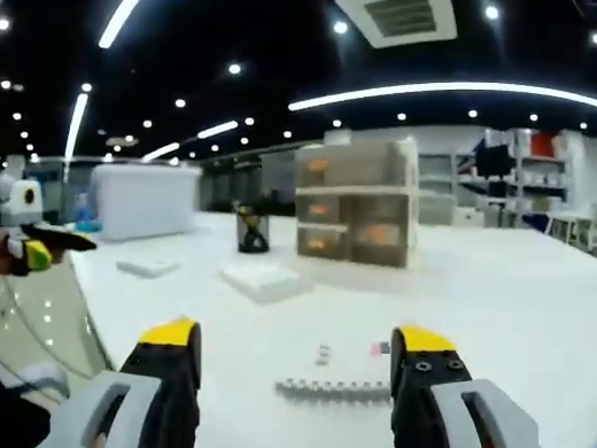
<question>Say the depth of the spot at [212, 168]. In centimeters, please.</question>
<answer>591.9 centimeters.</answer>
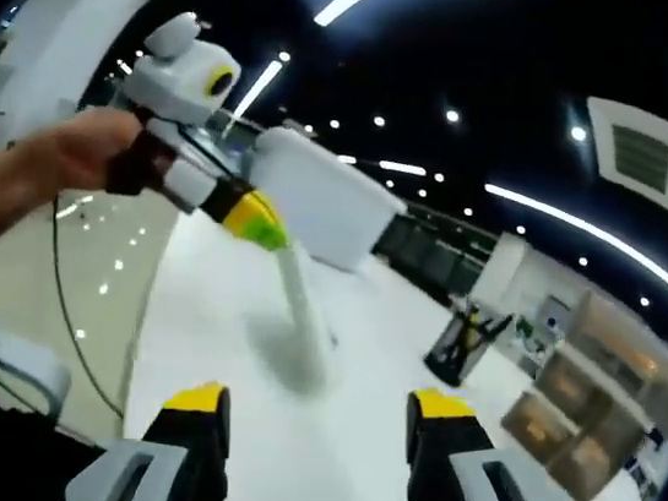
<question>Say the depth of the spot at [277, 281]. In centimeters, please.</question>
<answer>38.2 centimeters.</answer>
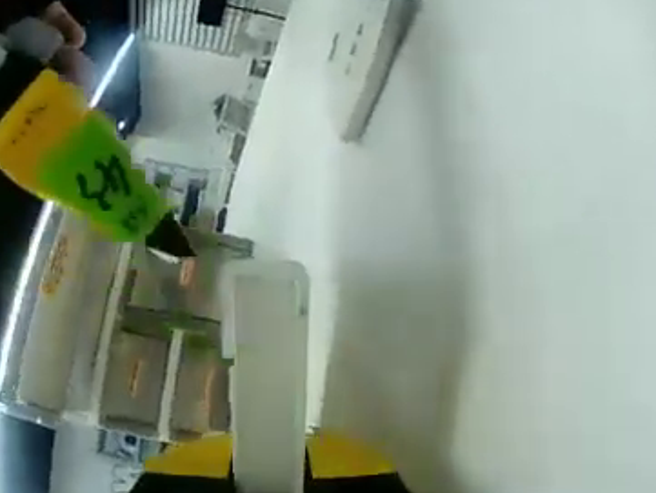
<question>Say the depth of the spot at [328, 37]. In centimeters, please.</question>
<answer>29.6 centimeters.</answer>
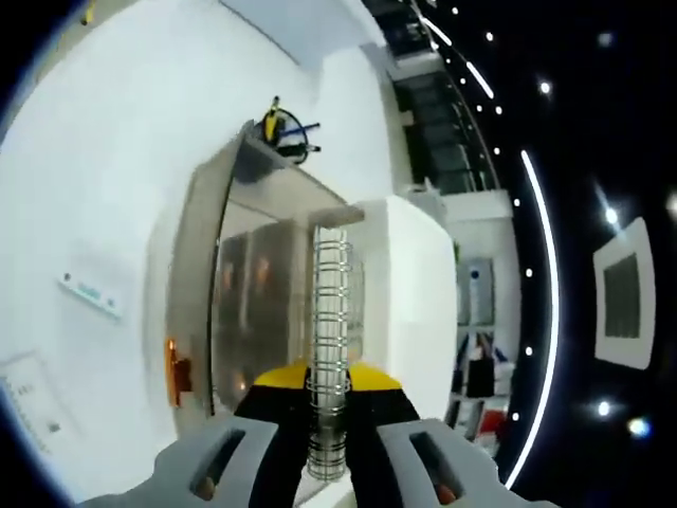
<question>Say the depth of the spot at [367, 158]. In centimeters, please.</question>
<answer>76.2 centimeters.</answer>
